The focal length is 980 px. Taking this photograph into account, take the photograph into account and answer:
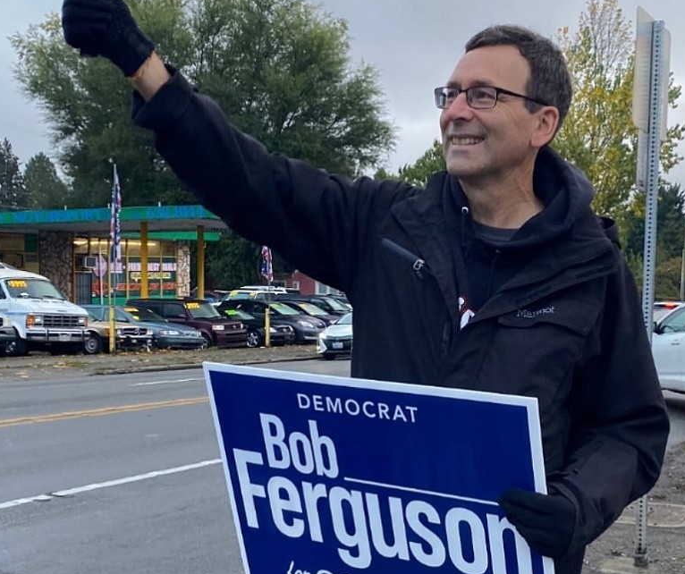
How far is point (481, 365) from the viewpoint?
2.14 metres

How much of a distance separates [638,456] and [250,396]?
36.5 inches

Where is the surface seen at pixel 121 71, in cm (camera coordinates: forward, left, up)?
(215, 48, 47)

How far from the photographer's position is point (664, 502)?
25.9 ft

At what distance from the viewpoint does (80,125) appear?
50.0 metres

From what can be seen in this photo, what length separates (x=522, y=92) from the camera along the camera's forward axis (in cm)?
229

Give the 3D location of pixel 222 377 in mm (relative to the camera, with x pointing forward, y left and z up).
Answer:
(2355, 288, -218)

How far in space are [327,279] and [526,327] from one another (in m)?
0.60

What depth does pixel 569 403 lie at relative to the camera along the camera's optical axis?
2274 millimetres

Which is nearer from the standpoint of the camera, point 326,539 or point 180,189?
point 326,539

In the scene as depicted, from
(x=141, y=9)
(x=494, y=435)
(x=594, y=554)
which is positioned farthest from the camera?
(x=141, y=9)

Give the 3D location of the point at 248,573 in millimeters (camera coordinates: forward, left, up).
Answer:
(2434, 234, -712)

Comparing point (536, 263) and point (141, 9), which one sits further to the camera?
point (141, 9)

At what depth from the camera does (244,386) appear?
7.62 ft

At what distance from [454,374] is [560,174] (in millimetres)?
627

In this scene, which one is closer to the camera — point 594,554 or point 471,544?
point 471,544

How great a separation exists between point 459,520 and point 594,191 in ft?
2.98

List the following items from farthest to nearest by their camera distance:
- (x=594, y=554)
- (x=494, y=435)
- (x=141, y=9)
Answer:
(x=141, y=9)
(x=594, y=554)
(x=494, y=435)

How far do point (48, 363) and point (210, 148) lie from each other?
21.6 m

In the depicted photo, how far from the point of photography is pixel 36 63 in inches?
1972

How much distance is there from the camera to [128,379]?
19.8 meters

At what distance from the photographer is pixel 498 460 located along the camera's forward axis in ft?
6.66

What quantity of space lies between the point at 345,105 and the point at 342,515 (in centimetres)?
4750
